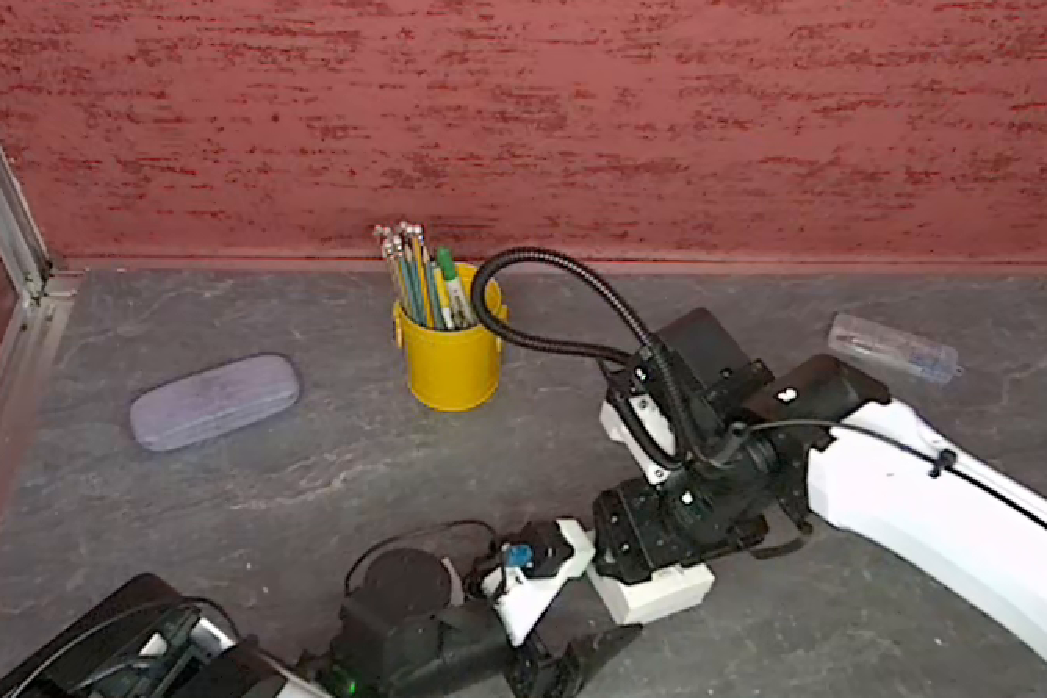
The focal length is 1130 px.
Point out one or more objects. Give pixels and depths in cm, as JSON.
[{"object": "purple glasses case", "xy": [185, 407], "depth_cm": 107.4}]
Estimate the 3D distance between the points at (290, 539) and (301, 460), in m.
0.09
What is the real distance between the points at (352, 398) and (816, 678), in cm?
50.6
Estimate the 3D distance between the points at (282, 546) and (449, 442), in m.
0.19
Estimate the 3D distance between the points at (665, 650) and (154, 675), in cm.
50.8
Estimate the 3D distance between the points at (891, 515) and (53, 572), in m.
0.74
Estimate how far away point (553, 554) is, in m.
0.75
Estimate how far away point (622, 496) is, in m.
0.77
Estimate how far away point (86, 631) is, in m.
0.53
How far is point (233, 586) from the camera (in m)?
1.00
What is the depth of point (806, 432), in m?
0.60
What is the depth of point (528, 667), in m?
0.80
